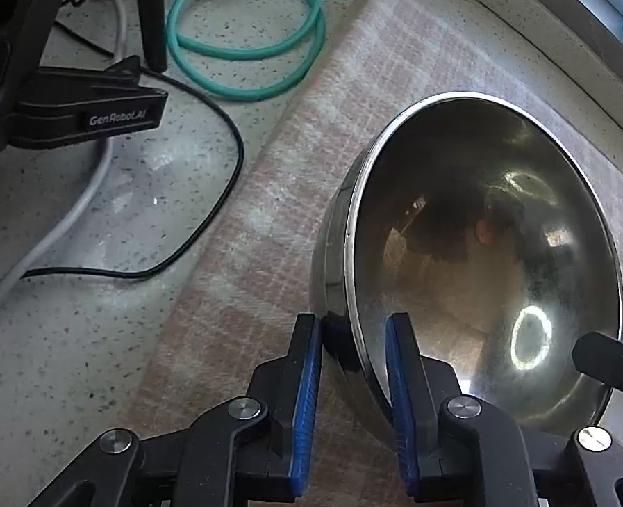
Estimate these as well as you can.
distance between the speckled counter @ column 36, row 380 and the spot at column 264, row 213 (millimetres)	148
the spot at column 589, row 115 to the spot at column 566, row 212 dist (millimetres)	377
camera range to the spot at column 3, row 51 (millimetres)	105
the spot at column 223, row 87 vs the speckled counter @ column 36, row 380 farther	spot at column 223, row 87
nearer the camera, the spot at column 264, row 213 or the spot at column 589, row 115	spot at column 264, row 213
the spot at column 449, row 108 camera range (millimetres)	145
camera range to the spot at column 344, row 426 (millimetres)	199
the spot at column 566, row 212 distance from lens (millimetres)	172
